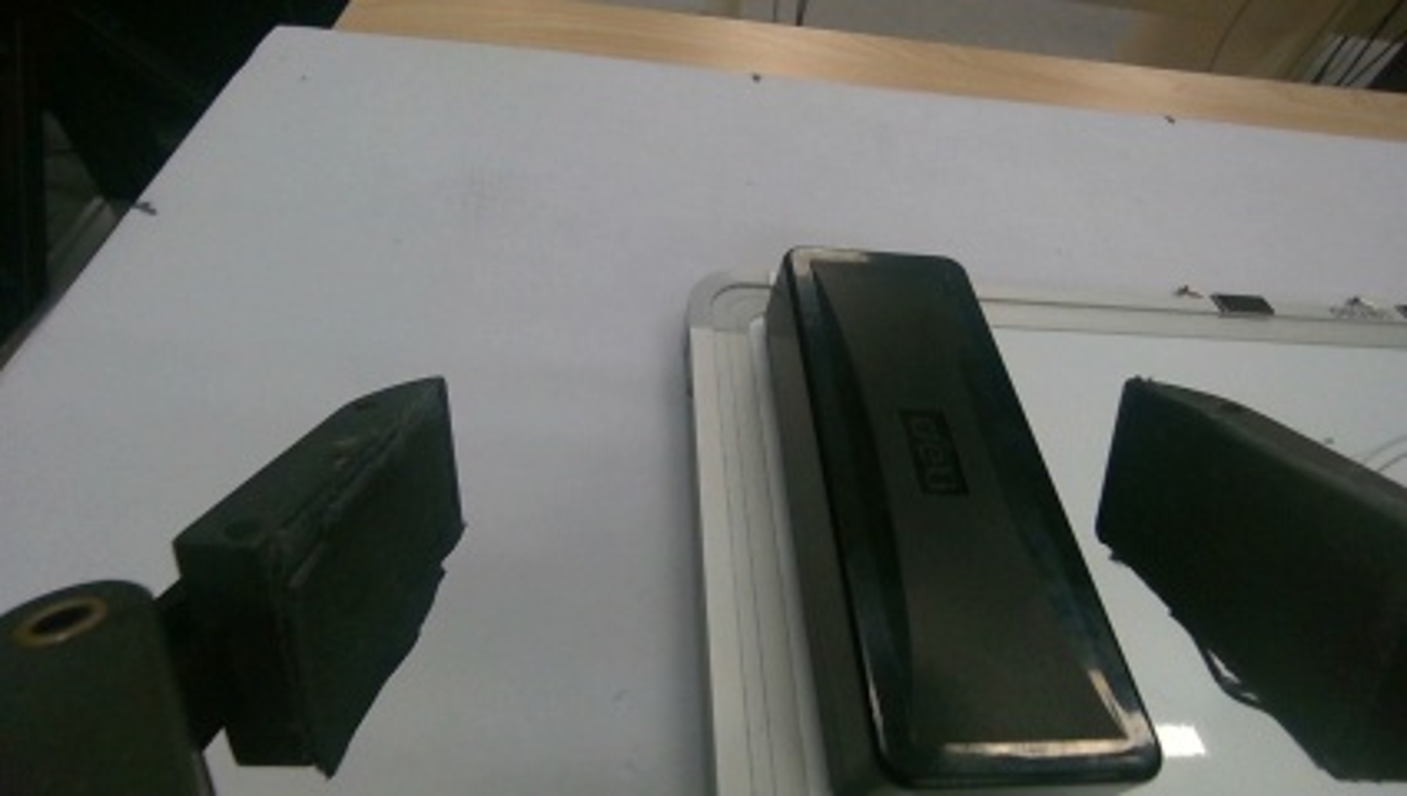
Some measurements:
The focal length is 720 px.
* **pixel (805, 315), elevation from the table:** 3.7 cm.
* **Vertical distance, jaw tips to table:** 6.2 cm.
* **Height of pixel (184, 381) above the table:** 0.0 cm.
